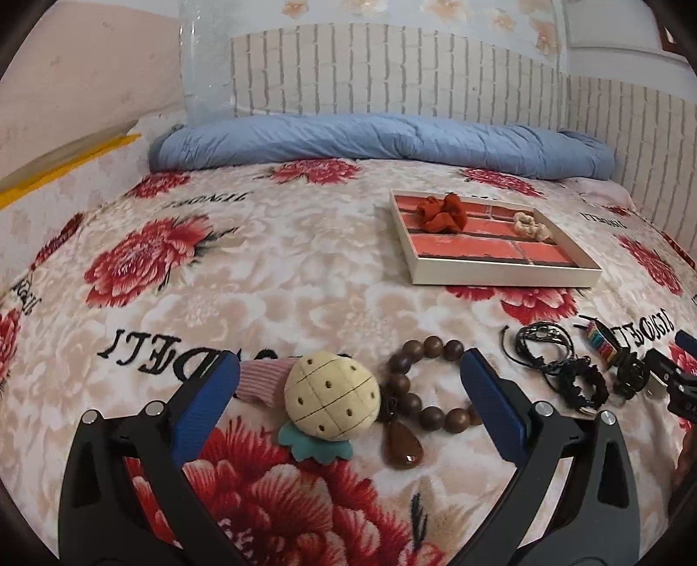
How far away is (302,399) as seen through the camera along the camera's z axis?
0.491 feet

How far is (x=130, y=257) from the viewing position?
0.349 m

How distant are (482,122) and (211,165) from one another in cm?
127.9

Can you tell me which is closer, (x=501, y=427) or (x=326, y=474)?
(x=501, y=427)

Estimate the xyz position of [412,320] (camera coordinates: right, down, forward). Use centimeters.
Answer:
(6.4, 4.3, 26.0)

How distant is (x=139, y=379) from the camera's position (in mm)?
181

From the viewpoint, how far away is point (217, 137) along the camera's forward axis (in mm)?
782

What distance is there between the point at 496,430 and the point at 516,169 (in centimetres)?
103.5

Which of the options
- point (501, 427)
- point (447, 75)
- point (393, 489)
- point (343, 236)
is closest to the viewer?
point (501, 427)

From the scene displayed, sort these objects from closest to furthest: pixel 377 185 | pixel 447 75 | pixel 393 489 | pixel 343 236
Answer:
1. pixel 393 489
2. pixel 343 236
3. pixel 377 185
4. pixel 447 75

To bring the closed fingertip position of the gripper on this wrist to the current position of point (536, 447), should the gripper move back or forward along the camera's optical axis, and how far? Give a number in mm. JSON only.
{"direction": "back", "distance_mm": 84}

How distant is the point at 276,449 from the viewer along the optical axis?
0.148m

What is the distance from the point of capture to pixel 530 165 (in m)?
0.782

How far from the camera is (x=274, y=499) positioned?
0.388ft

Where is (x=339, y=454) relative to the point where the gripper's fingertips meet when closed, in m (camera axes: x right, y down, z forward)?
(-0.006, 0.080, 0.016)

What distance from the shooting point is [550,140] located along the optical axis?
0.763 meters

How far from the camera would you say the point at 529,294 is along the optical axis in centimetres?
29.0

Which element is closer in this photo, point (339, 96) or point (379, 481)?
point (379, 481)

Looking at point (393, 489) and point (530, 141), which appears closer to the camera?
point (393, 489)

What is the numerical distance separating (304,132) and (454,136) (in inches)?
20.40

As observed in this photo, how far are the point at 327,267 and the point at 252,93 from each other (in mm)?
1204

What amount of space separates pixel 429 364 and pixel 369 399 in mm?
84

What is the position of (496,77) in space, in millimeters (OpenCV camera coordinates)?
(762, -1024, 932)

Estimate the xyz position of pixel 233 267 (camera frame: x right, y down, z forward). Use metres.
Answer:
(-0.148, -0.012, 0.326)

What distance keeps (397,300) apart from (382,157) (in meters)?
0.696

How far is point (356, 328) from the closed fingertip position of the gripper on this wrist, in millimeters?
122

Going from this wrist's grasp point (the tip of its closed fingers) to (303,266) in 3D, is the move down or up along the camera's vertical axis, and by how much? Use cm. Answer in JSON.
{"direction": "up", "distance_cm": 4.8}
